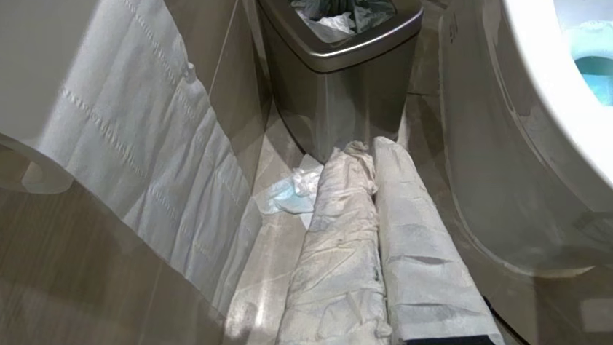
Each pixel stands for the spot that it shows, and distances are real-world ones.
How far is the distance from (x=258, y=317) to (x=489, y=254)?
1.230 ft

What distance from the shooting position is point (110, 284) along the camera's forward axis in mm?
403

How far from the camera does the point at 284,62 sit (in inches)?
26.60

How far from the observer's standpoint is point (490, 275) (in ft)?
2.360

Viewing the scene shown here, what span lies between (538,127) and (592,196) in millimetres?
73

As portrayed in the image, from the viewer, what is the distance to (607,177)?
0.346m

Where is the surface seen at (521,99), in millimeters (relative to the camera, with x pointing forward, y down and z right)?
(417, -65, 193)

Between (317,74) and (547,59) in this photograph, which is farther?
(317,74)

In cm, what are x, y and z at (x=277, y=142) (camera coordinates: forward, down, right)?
(87.3, -5.5, -5.1)

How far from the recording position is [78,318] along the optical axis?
1.186 feet

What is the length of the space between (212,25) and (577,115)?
0.403m

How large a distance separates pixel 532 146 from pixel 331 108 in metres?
0.331

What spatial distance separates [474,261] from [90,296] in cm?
56.3

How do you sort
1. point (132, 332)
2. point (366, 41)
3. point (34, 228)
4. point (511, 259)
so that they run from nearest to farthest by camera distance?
point (34, 228) → point (132, 332) → point (366, 41) → point (511, 259)

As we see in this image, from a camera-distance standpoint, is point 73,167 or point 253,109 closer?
point 73,167

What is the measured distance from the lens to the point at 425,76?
90.8 centimetres

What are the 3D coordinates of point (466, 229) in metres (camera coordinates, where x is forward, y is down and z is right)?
(0.754, 0.093, 0.259)

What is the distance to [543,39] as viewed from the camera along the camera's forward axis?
415mm

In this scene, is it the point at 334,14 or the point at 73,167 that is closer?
the point at 73,167

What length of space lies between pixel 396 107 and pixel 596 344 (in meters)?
0.457

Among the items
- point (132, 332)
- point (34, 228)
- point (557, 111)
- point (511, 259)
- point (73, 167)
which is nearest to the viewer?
point (73, 167)

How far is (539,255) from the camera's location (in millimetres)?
633

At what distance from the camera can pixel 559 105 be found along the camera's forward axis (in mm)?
380
